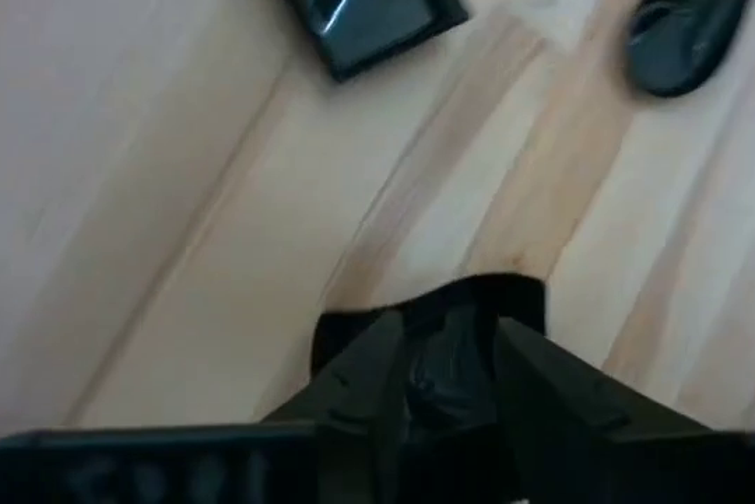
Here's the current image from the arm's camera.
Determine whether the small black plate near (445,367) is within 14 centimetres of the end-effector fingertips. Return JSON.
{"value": true}
